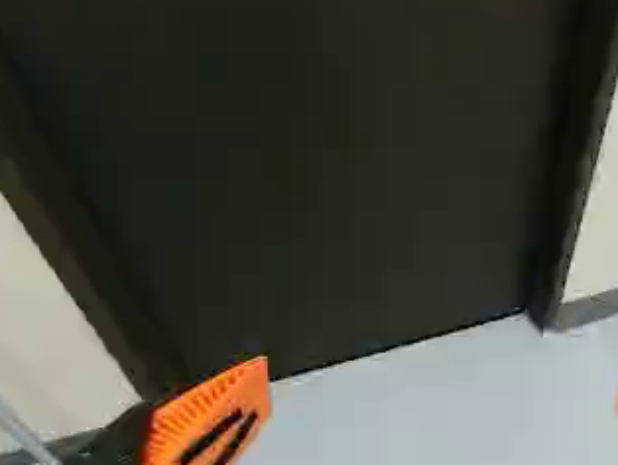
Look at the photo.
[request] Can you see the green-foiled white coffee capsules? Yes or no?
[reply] no
[request] What depth would a depth sensor at the camera report for the shut door located at column 260, row 64 (mm)? Leave out the unit.
[reply] 803
[request] how far away is pixel column 10, row 174 from the camera in this shot
Report lengths in mm. Leave out the unit.
[reply] 771
